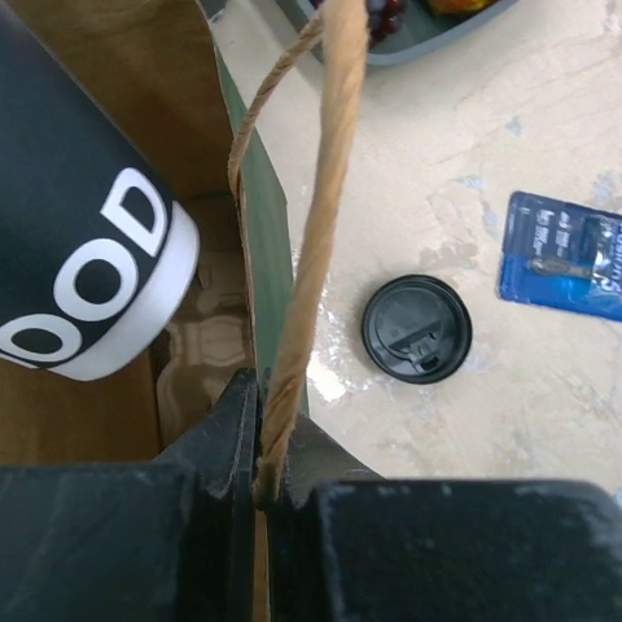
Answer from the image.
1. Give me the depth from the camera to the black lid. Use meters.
0.443 meters
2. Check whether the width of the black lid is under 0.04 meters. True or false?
false
